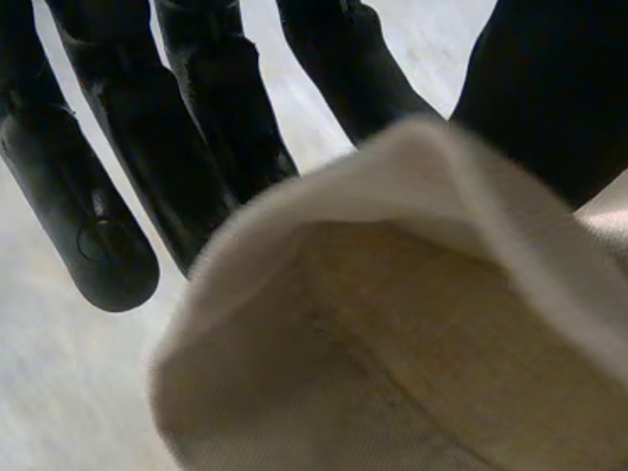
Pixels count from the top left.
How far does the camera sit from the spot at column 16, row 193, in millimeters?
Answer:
Roughly 914mm from the viewpoint.
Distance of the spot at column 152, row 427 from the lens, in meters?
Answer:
Its depth is about 0.713m.
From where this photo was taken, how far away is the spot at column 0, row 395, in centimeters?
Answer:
The depth is 75.7cm.
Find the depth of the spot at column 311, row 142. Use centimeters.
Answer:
It's roughly 88.6cm from the lens.
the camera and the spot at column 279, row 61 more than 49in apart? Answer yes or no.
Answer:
No.
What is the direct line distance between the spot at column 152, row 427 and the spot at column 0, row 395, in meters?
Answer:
Around 0.198m, point to point.
